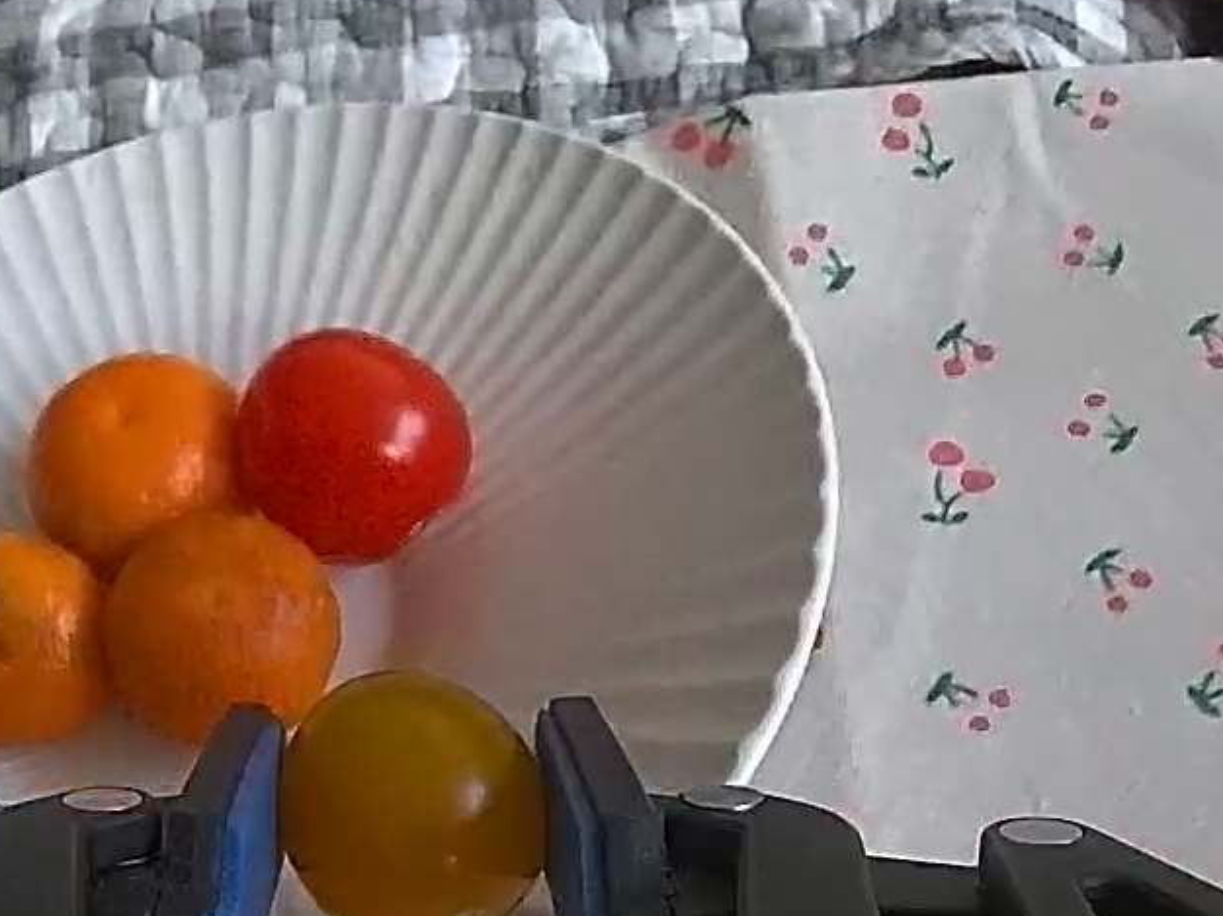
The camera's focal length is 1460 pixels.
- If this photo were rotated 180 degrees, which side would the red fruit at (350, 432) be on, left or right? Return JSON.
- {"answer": "right"}
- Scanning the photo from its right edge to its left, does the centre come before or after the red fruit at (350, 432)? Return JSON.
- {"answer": "before"}
